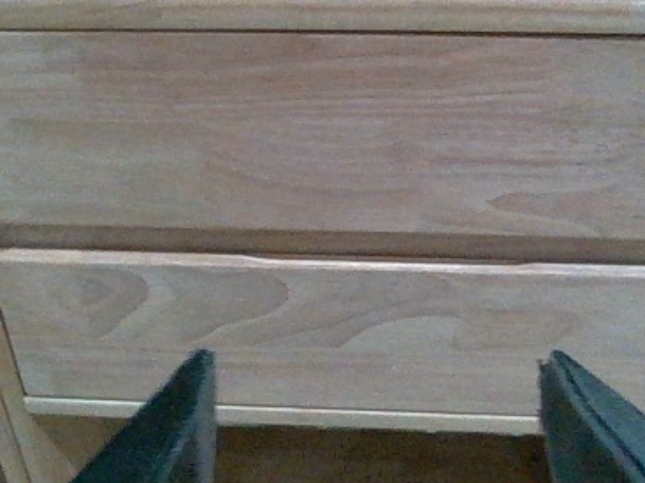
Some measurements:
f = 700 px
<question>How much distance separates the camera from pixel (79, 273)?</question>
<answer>Around 47.9 cm.</answer>
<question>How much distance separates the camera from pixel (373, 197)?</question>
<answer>Around 43.4 cm.</answer>
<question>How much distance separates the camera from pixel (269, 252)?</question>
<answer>Around 47.4 cm.</answer>
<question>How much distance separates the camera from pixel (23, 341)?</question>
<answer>Around 52.0 cm.</answer>
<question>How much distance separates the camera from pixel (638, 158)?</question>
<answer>Around 41.1 cm.</answer>
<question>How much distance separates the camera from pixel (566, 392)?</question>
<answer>Around 9.3 cm.</answer>
